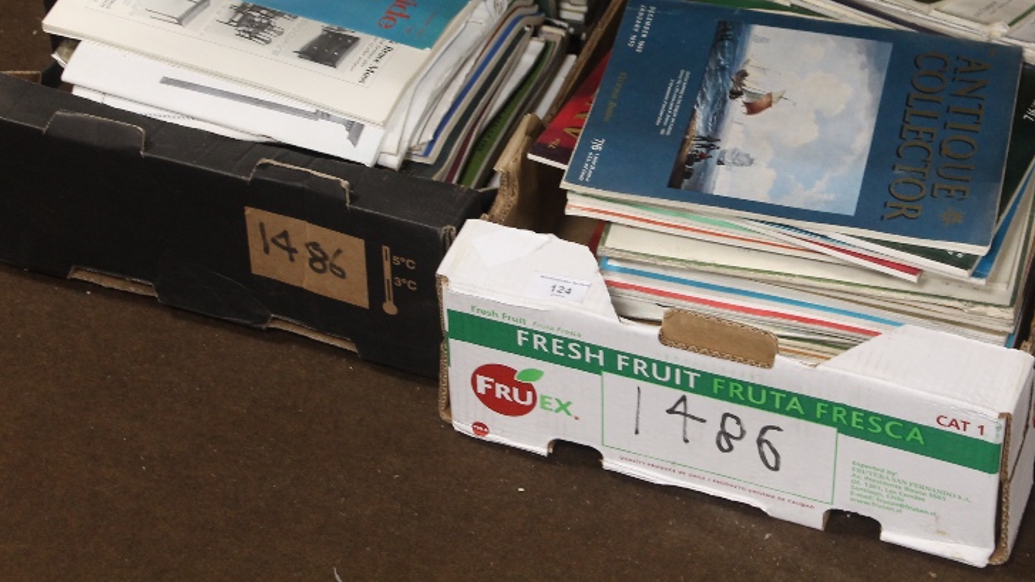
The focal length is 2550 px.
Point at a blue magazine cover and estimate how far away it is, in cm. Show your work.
Pixel: (802, 124)
Edge pixels: (592, 103), (1007, 145)
Size in pixels = √((1007 − 592)² + (145 − 103)²) = 417 px
Actual size ≈ 27.6 cm
Distance from the camera = focal length × actual size ÷ size in pixels = 2550 × 27.6 ÷ 417 = 168.8 cm
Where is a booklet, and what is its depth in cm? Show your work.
Pixel: (256, 41)
Edge pixels: (56, 7), (479, 41)
Size in pixels = √((479 − 56)² + (41 − 7)²) = 424 px
Actual size ≈ 29.3 cm
Distance from the camera = focal length × actual size ÷ size in pixels = 2550 × 29.3 ÷ 424 = 176.2 cm
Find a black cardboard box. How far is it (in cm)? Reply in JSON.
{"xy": [274, 191], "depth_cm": 170.9}
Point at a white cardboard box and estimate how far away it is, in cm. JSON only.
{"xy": [792, 413], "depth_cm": 161.8}
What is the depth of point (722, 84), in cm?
172.1
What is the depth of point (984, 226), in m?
1.599
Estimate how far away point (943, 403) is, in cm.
156.7
